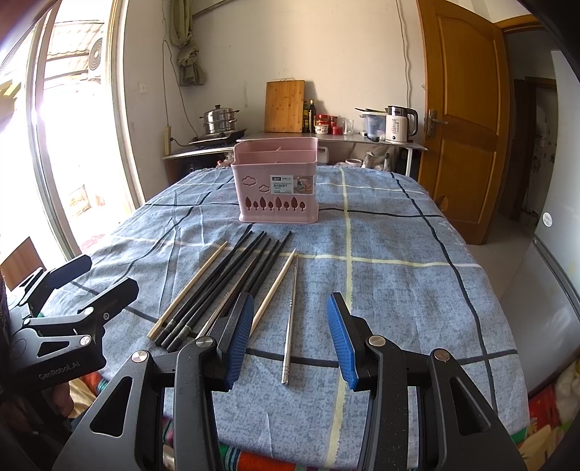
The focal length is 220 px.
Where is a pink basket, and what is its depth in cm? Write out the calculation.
Position in the image: (274, 172)
Edge pixels: (234, 180), (315, 180)
Apparent size = 315 − 234 = 81 px
Actual size ≈ 14.0 cm
Distance from the camera = focal length × actual size / apparent size = 220 × 14.0 / 81 = 38.0 cm
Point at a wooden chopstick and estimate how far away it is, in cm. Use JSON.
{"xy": [162, 319], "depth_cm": 22.0}
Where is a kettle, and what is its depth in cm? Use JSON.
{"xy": [397, 131], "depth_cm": 109.5}
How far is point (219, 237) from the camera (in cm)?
36.5
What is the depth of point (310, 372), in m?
0.174
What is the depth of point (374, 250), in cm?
31.6
